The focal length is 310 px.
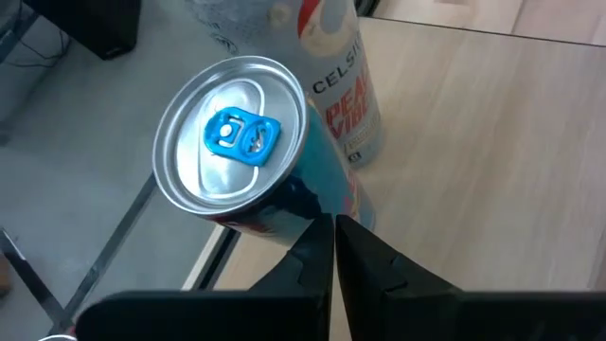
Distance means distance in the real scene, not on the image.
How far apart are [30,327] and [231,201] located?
77.58 inches

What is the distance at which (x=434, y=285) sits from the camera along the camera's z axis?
0.192ft

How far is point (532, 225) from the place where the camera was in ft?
0.553

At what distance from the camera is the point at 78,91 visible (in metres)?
1.984

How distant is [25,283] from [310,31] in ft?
6.889

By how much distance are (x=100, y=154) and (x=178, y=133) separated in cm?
193.7

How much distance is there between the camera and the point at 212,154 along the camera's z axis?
0.301ft

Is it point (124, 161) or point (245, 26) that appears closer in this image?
point (245, 26)

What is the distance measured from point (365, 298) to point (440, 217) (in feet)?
0.444

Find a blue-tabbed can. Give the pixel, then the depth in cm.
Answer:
(253, 170), 8.6 cm

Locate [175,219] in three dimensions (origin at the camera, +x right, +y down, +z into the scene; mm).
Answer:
(-579, 204, 1360)

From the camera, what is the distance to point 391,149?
211 mm

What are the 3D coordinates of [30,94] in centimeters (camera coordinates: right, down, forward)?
(-195.8, -56.4, 216.2)

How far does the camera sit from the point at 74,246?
1.513 m

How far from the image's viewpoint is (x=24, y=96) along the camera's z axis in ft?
7.120

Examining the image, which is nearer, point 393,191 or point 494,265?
point 494,265

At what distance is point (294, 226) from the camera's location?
0.346ft

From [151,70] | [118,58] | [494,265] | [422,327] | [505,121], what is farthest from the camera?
[118,58]
